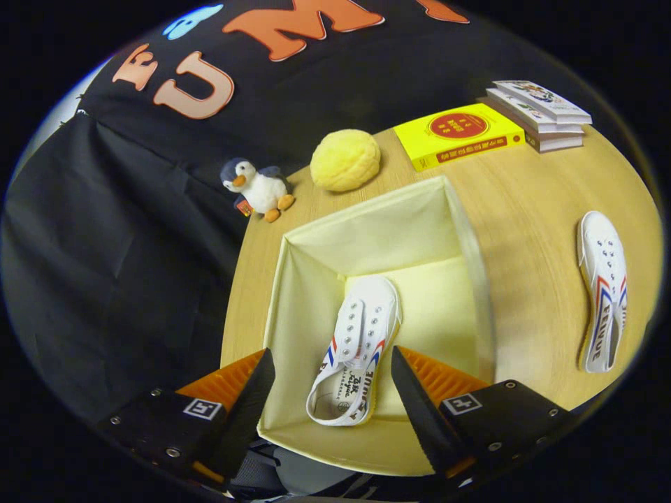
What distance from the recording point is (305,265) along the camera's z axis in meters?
0.27

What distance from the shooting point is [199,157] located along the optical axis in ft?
2.28

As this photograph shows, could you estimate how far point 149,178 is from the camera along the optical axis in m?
0.65

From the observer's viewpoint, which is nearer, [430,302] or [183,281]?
[430,302]

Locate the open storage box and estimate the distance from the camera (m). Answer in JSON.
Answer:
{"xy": [301, 293], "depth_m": 0.255}

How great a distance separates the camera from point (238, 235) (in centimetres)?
88.9

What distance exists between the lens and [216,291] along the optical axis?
79.8 centimetres

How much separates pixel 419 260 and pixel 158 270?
82.9 centimetres

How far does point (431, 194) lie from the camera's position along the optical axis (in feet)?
0.61

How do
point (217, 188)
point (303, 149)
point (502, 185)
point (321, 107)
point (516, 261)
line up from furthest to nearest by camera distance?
point (217, 188), point (303, 149), point (321, 107), point (502, 185), point (516, 261)

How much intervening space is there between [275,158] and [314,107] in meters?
0.26

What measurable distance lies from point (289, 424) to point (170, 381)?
66.7cm

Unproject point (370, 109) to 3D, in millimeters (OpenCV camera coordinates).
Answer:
(98, -451, 512)

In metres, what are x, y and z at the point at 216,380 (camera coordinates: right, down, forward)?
(-0.062, 0.076, 0.089)

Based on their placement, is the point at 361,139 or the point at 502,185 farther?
the point at 361,139

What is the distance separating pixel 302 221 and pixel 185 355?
0.67m

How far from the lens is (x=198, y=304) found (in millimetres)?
715

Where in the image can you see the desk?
(532,209)

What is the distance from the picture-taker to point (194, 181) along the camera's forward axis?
76.2 cm
